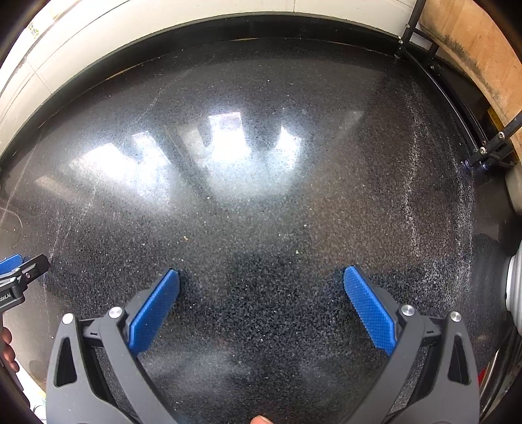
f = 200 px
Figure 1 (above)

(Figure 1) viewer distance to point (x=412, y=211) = 117 mm
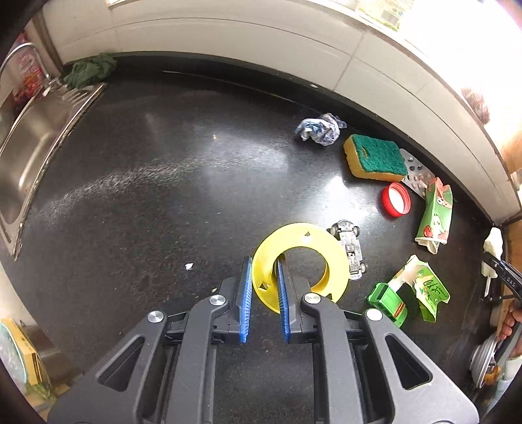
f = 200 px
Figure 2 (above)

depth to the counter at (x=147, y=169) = 220 mm
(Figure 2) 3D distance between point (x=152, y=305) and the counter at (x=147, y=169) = 162 mm
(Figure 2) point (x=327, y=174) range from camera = 260 mm
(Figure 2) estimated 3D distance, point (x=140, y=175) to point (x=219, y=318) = 217 mm
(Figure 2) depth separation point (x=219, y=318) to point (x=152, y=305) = 102 mm
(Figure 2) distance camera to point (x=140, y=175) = 217 mm
